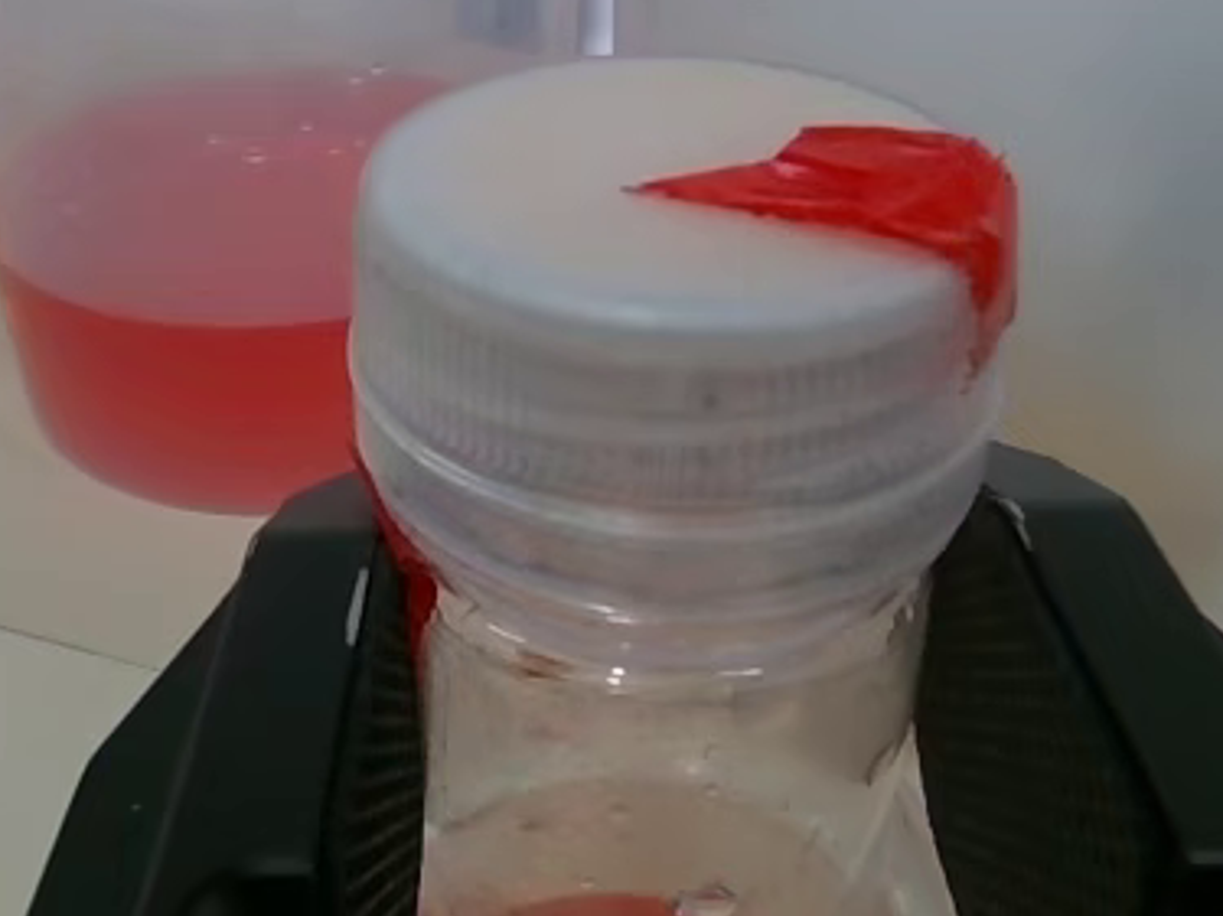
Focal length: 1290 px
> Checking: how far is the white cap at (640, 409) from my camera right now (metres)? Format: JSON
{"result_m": 0.060}
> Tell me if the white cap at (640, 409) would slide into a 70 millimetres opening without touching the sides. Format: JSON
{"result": true}
